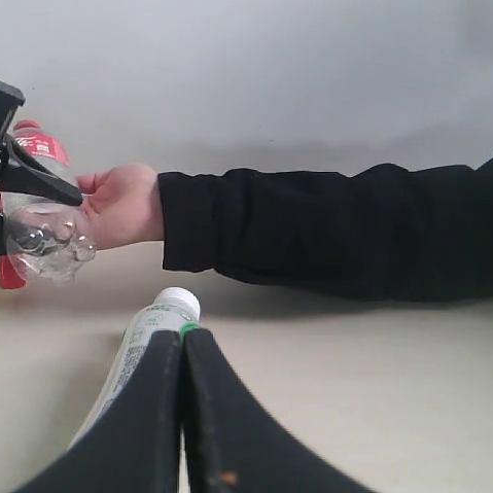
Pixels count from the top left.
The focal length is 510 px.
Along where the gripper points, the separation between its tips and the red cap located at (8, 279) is 0.346 m.
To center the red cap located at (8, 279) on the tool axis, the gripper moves 0.160 m to the left and 0.148 m down.
